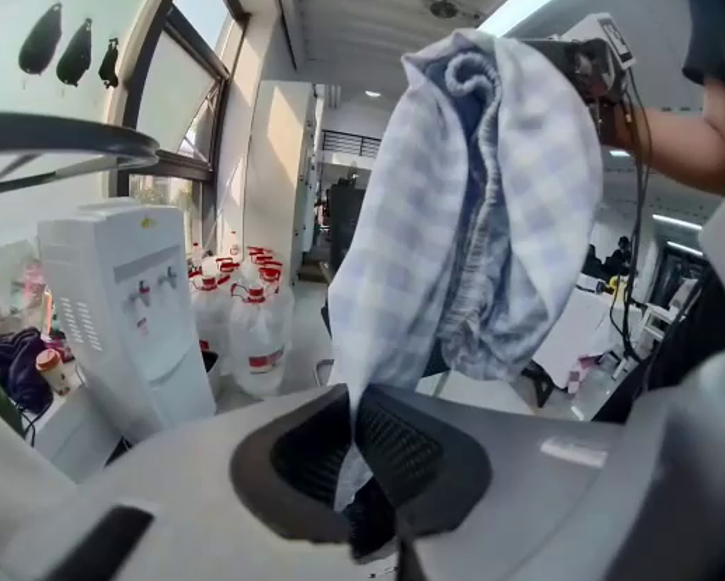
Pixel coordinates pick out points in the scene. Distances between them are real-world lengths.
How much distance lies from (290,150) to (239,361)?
1470 millimetres

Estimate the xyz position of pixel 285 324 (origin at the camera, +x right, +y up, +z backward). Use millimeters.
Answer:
(-355, -162, -941)

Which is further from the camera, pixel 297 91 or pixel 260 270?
pixel 297 91

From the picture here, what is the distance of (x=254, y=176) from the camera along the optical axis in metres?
1.385

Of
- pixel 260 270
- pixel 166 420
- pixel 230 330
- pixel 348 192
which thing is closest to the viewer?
pixel 166 420

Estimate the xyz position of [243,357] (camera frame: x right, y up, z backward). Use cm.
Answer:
(-50.1, -28.9, -80.5)

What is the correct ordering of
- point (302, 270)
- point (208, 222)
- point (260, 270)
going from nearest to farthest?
point (260, 270), point (208, 222), point (302, 270)

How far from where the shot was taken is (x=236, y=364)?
0.827 m

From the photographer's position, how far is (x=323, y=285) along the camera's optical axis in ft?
7.743

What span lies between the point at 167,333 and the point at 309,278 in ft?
6.464

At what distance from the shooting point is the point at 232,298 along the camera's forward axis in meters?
0.821

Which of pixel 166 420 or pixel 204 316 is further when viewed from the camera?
pixel 204 316

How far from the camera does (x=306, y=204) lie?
2.044 meters

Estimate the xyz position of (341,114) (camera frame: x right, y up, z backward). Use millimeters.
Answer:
(-553, 5364, -5306)

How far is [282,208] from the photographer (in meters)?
1.513

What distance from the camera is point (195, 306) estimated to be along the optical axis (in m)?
0.794

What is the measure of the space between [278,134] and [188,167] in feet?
2.281

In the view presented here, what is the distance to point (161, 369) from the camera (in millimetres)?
401

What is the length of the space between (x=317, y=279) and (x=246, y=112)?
5.868 ft

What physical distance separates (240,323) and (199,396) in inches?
12.65

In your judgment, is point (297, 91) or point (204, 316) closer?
point (204, 316)

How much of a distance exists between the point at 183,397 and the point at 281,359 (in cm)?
46.5

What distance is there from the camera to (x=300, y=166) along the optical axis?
1471 millimetres
